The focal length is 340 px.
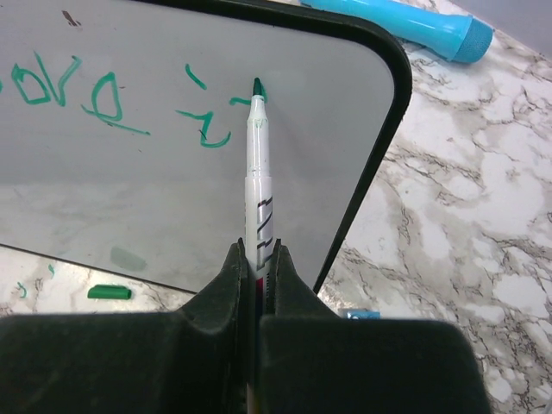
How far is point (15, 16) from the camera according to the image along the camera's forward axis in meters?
0.13

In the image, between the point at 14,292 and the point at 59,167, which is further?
the point at 14,292

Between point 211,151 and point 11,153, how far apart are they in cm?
14.0

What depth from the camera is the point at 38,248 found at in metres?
0.35

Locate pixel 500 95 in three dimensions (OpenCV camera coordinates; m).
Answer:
(0.271, -0.138, 0.407)

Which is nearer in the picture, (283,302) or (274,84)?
(283,302)

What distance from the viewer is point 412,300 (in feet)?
1.15

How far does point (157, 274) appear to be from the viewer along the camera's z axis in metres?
0.34

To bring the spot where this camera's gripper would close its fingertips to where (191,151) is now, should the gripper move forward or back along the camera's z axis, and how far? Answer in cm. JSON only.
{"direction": "forward", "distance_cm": 1.9}

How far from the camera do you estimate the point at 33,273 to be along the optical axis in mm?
363

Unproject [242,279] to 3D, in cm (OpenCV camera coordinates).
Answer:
(-1.1, 2.1, 10.0)

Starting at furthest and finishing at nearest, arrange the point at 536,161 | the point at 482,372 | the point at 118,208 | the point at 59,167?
1. the point at 536,161
2. the point at 482,372
3. the point at 118,208
4. the point at 59,167

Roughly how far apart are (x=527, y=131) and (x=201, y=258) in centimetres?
39.9

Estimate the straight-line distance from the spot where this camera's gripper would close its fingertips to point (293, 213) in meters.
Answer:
0.05

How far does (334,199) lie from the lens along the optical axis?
174mm

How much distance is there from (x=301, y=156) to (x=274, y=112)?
26 millimetres

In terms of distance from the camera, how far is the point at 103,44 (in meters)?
0.13

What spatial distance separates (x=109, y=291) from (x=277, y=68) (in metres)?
0.32

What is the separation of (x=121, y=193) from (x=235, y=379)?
0.19 metres

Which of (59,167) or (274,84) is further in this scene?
(59,167)

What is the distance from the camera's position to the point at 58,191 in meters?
0.23

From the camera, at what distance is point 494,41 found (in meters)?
0.43

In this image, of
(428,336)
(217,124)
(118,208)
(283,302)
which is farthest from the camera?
(118,208)

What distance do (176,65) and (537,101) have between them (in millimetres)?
455

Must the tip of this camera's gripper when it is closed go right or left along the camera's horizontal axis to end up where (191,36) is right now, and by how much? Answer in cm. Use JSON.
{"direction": "left", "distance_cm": 2.4}

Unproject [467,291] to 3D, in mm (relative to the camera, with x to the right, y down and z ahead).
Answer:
(199, 86, 352)

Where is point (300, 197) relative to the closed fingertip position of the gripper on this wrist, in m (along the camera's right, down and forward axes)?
(0.018, -0.026, 0.030)
